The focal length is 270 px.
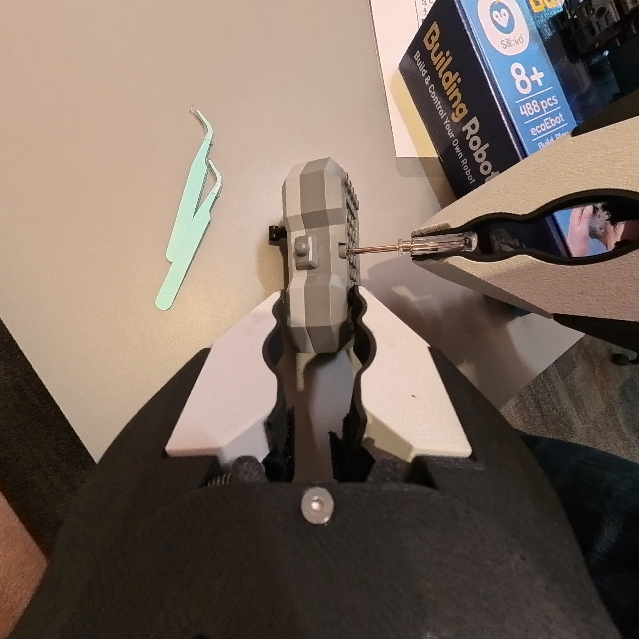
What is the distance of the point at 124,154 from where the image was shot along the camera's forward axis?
16.2cm

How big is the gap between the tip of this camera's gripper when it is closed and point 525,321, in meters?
0.220

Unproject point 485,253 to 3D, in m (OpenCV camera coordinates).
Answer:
(0.150, -0.060, 0.242)

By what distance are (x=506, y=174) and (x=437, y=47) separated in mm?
164

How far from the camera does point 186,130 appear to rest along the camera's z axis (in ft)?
0.568

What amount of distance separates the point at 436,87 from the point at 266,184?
0.500 ft

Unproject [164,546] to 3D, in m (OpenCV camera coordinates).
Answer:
(-0.026, 0.037, 0.044)

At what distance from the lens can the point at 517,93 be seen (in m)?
0.183

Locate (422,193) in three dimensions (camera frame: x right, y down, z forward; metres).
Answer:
(0.087, -0.107, 0.226)

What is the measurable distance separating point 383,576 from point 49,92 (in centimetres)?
25.9

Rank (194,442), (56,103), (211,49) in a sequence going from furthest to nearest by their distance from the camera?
(211,49), (56,103), (194,442)

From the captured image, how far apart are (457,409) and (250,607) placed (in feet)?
0.196

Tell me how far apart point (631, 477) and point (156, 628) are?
37.1 centimetres

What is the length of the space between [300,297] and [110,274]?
0.116m

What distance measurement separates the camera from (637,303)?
0.278 ft

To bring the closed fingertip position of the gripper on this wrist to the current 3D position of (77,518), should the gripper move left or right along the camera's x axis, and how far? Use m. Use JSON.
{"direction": "left", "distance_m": 0.046}

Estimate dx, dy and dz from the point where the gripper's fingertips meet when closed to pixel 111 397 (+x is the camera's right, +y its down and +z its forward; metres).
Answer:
(-0.119, 0.060, 0.002)

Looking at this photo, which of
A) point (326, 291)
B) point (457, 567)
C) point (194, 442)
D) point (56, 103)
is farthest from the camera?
point (56, 103)

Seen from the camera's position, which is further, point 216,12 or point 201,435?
point 216,12

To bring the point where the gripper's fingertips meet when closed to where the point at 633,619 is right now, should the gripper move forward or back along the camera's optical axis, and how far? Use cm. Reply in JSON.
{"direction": "forward", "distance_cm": 2.0}

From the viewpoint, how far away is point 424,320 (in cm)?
22.1

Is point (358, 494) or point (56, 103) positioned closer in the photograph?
point (358, 494)

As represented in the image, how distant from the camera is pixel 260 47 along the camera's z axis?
0.190 meters

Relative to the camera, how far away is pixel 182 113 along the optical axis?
17.3 cm

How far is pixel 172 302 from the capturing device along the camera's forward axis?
165mm

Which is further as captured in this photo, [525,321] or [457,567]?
[525,321]

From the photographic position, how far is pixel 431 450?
0.204 ft
